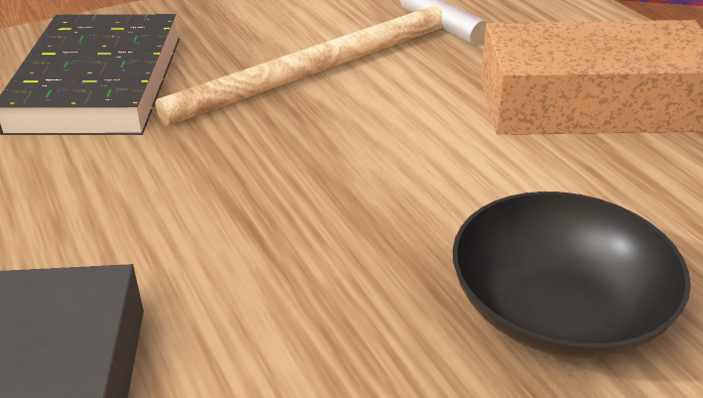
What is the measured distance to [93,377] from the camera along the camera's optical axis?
436mm

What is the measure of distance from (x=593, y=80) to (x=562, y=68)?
2.7cm

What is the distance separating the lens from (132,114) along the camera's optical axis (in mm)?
695

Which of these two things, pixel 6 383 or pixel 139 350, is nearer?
pixel 6 383

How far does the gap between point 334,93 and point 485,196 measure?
0.198 meters

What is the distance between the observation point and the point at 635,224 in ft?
1.798

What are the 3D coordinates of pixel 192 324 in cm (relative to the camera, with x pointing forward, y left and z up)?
(52.7, 10.3, -8.1)

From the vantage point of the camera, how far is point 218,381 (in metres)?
0.489

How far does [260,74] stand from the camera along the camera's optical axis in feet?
2.439

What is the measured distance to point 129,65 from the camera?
0.746m

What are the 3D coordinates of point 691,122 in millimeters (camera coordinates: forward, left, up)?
(697, -289, 65)

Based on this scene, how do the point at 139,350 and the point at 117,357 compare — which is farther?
the point at 139,350

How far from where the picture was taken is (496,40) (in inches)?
28.14

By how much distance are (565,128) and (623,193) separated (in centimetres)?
8.9

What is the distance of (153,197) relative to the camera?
635 millimetres

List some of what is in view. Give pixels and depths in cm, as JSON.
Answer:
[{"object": "bowl", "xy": [570, 273], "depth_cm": 55.7}, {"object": "box", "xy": [604, 77], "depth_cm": 66.9}, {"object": "hammer", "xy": [326, 56], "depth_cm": 77.7}, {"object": "book", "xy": [89, 76], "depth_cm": 72.9}]

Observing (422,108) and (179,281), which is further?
(422,108)

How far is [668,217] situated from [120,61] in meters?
0.493
